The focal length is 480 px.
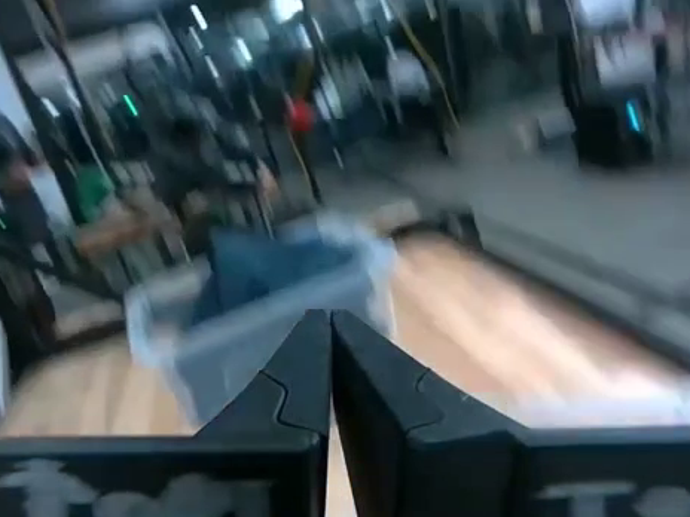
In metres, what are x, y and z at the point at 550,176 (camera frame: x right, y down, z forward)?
(1.495, -0.605, 3.703)

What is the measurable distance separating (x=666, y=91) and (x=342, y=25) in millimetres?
2410

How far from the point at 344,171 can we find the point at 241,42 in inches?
58.84

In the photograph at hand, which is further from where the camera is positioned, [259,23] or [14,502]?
[259,23]

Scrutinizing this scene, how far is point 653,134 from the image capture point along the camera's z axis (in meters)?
3.314

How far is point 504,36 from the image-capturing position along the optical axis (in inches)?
165.79

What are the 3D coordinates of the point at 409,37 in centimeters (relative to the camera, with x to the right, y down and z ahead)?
(54.7, -189.9, 420.6)

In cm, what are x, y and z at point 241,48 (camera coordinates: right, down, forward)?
(-86.6, -176.1, 394.5)

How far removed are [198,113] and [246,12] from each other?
3813mm

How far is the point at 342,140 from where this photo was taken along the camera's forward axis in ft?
14.629

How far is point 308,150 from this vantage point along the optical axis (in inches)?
174.26

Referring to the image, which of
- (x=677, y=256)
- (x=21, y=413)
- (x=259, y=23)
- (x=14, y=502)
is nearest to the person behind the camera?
(x=14, y=502)

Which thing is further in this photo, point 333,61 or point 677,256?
point 333,61

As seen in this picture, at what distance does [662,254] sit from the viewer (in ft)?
7.634

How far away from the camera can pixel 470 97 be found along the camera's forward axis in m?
4.403

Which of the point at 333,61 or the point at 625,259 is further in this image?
the point at 333,61

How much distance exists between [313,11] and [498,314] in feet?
13.470

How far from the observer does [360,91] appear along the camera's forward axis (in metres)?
4.331

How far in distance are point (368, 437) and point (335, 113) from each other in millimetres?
4490

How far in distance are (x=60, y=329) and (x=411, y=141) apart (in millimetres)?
4083

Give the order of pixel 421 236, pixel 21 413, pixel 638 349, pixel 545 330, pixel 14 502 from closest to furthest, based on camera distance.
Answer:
pixel 14 502, pixel 638 349, pixel 545 330, pixel 21 413, pixel 421 236

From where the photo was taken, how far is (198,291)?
1.698ft

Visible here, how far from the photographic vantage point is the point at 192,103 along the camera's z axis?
59.6cm
